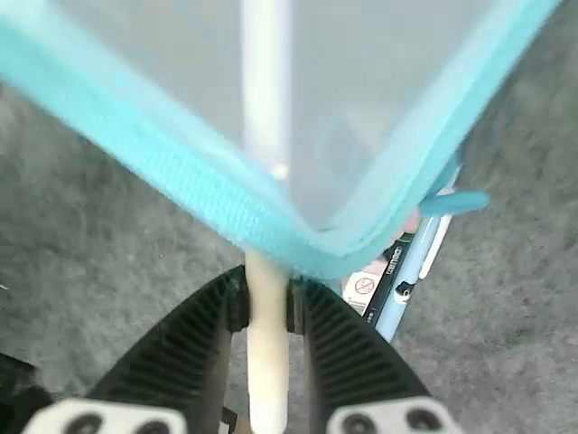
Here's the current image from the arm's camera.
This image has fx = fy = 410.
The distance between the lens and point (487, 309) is 231mm.
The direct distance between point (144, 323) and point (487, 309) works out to 196mm.
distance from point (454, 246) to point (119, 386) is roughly 180mm
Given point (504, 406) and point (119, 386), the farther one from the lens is point (504, 406).
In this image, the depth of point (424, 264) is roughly 206mm.
